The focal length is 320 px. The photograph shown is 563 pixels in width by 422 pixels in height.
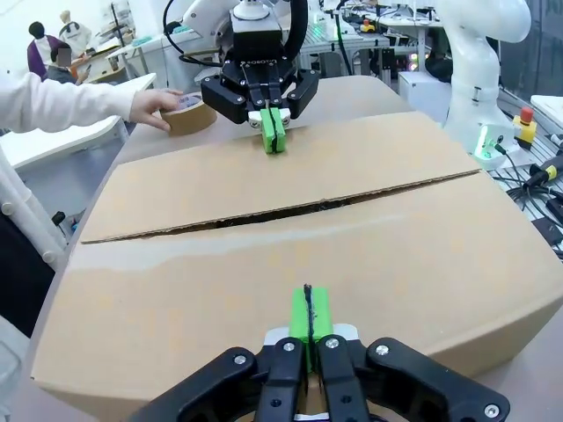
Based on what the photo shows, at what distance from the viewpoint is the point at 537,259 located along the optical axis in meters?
0.14

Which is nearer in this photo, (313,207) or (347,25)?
(313,207)

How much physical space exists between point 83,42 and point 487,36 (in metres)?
4.95

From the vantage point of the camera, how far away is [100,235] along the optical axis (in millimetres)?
217

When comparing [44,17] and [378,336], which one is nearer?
[378,336]

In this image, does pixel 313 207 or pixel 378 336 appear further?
pixel 313 207

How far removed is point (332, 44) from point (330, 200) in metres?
1.92

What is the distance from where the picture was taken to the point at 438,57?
5.639ft

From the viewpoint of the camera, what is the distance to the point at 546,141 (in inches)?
26.12

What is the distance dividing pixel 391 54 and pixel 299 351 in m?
2.18

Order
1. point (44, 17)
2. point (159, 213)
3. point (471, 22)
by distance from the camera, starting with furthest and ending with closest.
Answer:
1. point (44, 17)
2. point (471, 22)
3. point (159, 213)

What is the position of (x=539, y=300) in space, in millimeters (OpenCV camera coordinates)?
(140, 46, 125)

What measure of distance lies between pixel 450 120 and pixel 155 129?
0.67 metres

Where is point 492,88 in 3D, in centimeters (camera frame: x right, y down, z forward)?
(45.0, -26.6, 52.9)

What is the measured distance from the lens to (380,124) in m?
0.30

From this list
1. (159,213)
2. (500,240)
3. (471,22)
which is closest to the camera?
(500,240)

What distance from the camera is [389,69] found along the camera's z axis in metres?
1.90

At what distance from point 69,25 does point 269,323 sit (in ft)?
16.49

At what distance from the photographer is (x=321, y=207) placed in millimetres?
227

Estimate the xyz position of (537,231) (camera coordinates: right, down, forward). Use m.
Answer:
(0.168, 0.011, 0.159)

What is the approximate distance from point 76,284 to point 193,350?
103 millimetres

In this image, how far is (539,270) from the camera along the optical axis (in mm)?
137

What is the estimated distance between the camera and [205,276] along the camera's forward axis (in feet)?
0.57
